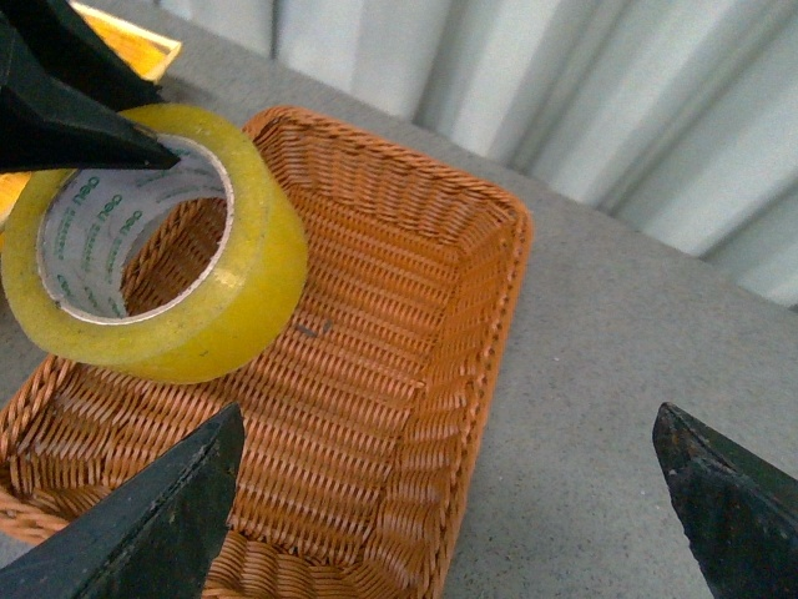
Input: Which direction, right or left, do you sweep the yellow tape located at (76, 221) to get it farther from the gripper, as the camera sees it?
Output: left
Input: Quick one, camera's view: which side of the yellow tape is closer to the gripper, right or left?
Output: right
